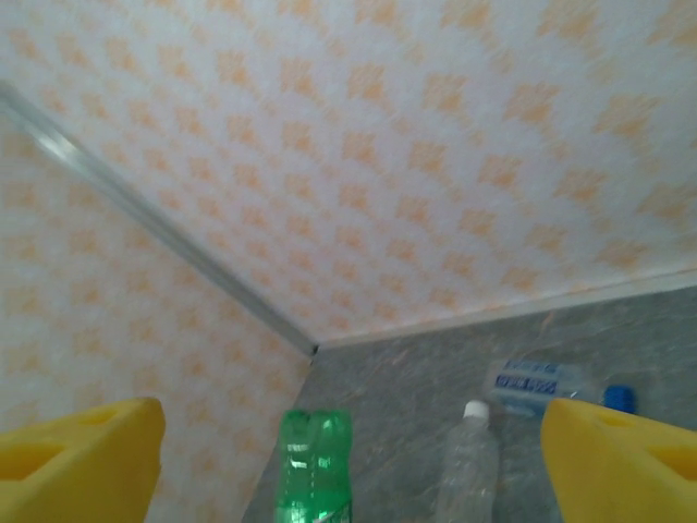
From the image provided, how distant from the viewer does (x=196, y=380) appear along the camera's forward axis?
2.834 feet

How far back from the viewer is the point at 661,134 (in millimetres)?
434

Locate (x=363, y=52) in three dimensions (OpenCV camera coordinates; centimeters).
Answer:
(1.2, -23.4, 48.4)

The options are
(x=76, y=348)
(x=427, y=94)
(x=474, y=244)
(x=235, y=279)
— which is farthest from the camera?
(x=235, y=279)

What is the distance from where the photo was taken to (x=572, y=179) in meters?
0.51

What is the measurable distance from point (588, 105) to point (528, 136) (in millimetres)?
68

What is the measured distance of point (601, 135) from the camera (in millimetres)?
456

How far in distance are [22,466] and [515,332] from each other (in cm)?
64.3

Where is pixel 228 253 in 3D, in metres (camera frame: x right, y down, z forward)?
(-0.266, -0.010, 0.908)

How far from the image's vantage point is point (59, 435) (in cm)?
7.2

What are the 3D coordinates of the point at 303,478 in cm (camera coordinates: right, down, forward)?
(-3.8, 16.7, 32.0)

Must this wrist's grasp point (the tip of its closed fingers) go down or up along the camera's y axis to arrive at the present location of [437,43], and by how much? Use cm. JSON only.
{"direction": "up", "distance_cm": 26.3}

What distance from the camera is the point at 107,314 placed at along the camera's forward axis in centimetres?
78.4

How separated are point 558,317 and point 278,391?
64.3 cm

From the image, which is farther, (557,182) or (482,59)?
(557,182)

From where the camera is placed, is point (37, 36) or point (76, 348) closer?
point (37, 36)

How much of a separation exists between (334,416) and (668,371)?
38.0cm

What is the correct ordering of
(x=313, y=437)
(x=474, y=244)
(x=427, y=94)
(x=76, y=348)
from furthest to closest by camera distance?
(x=76, y=348) → (x=474, y=244) → (x=427, y=94) → (x=313, y=437)

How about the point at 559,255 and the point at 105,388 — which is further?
the point at 105,388

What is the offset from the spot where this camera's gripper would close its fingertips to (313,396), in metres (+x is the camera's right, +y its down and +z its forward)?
(-0.084, 0.254, 0.799)

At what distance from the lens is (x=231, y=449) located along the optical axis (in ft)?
2.87

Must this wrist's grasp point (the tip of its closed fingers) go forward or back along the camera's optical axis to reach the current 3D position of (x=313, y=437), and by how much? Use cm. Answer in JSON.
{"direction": "forward", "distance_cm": 23.6}

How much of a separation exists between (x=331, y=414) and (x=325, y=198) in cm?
41.4

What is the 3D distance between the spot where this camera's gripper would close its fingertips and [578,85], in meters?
0.46

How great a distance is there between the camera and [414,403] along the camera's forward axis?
0.68 m

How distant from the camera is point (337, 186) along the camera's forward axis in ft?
2.15

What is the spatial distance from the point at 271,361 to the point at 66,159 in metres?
0.59
